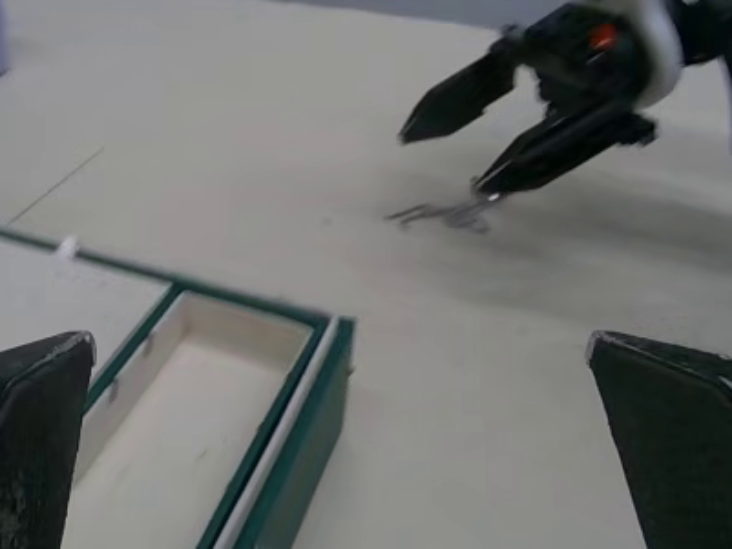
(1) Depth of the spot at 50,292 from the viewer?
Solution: Maybe 24.4 centimeters.
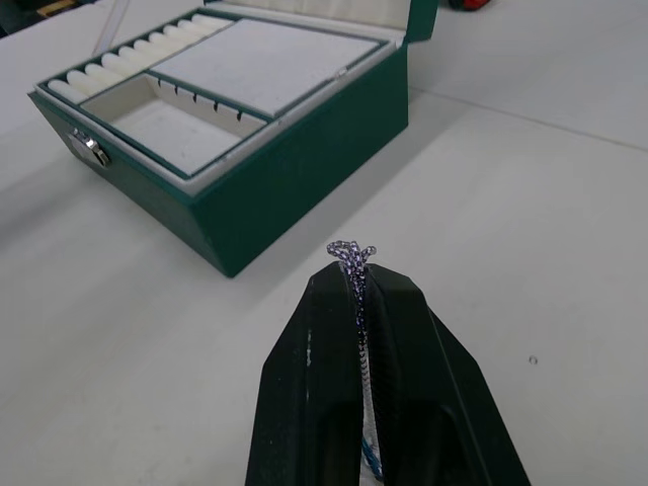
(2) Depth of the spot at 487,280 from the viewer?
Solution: Maybe 18.2 centimeters.
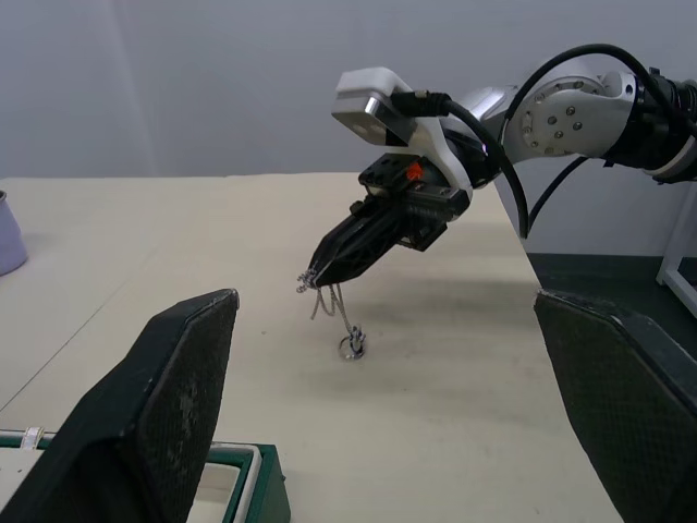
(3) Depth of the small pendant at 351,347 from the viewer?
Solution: Maybe 33.2 centimeters.
